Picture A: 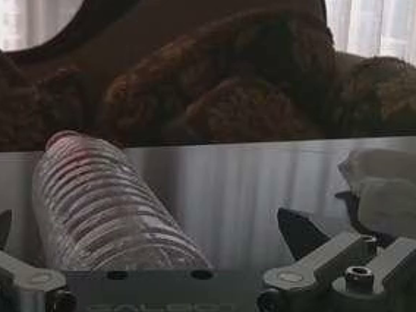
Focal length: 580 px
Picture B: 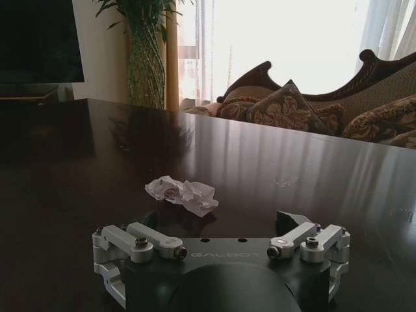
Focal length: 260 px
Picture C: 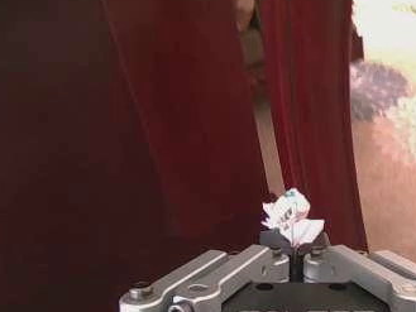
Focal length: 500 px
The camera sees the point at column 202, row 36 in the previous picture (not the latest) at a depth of 2.43 m.
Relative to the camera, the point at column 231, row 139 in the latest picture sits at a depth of 0.84 m.
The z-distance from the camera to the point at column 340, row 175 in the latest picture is 0.47 m.
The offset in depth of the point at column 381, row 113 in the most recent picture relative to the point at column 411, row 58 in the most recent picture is -0.20 m.
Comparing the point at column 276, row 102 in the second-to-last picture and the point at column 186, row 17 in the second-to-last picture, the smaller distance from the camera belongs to the point at column 276, row 102 in the second-to-last picture.
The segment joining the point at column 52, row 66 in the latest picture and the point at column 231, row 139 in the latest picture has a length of 0.30 m.
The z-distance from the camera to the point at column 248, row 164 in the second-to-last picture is 0.33 m.
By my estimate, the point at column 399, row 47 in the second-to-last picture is 1.72 m from the camera.
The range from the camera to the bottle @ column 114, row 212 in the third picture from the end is 0.25 m.
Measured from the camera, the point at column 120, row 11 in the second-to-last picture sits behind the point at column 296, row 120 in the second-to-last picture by 0.60 m.
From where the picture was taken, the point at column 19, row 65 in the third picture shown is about 0.69 m away.
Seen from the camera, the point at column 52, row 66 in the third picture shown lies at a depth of 0.70 m.
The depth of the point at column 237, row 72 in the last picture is 0.79 m.
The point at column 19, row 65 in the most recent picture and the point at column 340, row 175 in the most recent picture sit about 0.46 m from each other.
